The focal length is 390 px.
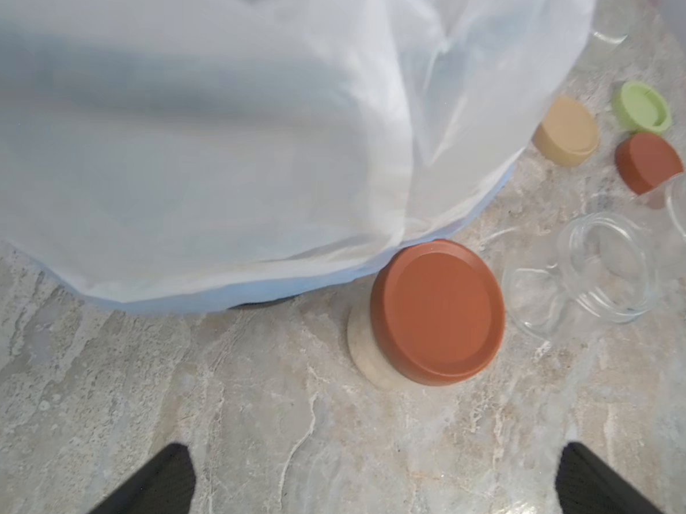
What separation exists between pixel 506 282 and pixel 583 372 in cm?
10.5

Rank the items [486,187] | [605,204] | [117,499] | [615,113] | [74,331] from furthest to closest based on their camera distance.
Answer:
1. [615,113]
2. [605,204]
3. [74,331]
4. [486,187]
5. [117,499]

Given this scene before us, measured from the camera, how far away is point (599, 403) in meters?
0.34

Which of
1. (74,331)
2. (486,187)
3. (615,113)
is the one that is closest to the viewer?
(486,187)

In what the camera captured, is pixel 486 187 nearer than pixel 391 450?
Yes

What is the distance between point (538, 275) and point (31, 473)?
0.42 metres

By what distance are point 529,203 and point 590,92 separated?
204 millimetres

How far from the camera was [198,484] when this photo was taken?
0.28m

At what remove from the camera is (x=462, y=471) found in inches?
12.15

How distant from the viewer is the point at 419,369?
0.716ft

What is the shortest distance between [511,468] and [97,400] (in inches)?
12.48

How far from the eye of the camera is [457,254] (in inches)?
9.71

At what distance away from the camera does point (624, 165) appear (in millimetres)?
426

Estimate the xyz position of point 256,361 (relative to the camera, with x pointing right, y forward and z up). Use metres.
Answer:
(-0.065, 0.311, -0.075)

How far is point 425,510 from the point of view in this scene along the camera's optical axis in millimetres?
297

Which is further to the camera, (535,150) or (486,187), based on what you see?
(535,150)

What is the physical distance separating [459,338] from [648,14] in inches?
26.07

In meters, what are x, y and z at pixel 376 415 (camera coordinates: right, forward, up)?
(0.028, 0.312, -0.118)

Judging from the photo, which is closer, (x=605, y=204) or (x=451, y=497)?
(x=451, y=497)

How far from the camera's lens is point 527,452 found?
321 millimetres

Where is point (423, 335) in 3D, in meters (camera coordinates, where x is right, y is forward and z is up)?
(0.048, 0.225, -0.043)

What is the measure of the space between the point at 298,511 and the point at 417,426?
104mm

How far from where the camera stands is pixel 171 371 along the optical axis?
300mm
